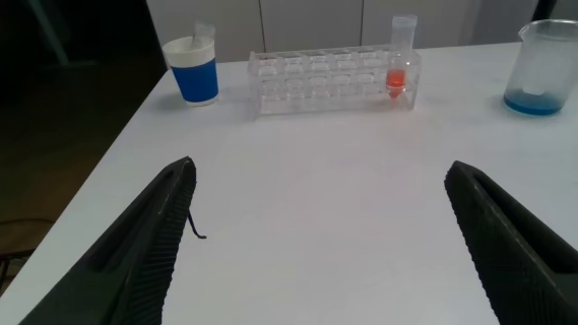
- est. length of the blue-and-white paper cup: 10.9 centimetres
